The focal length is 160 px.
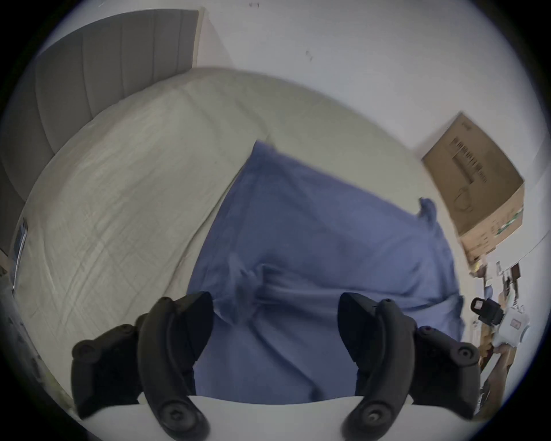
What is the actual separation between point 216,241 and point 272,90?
631 mm

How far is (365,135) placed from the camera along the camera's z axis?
1.637ft

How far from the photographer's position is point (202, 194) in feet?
0.626

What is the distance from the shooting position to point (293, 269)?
17.5 cm

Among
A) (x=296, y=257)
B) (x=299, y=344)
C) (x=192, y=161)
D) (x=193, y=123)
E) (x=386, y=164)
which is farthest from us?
(x=386, y=164)

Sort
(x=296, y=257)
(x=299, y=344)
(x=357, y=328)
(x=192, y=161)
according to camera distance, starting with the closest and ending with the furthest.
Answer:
(x=357, y=328) → (x=299, y=344) → (x=296, y=257) → (x=192, y=161)

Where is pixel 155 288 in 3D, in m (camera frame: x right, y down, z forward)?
(-0.119, 0.067, 0.125)

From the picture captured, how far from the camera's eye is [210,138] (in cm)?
24.9

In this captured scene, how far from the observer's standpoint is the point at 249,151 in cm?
25.4

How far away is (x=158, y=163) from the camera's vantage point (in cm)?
19.7

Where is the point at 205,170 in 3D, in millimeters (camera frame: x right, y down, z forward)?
(-100, -71, 210)

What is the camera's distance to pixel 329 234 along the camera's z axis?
211 millimetres

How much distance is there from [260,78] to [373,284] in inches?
36.12

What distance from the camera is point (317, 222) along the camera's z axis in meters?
0.216

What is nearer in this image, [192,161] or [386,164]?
[192,161]

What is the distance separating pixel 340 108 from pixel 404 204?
592 mm

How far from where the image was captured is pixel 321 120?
42.5 centimetres

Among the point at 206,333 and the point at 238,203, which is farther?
the point at 238,203

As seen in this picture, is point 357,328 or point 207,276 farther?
point 207,276

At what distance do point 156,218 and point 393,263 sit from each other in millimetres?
349

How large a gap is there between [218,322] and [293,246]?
116 mm

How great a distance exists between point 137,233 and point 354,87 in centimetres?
99.0

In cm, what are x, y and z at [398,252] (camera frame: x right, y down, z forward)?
(22.0, 5.6, 23.6)
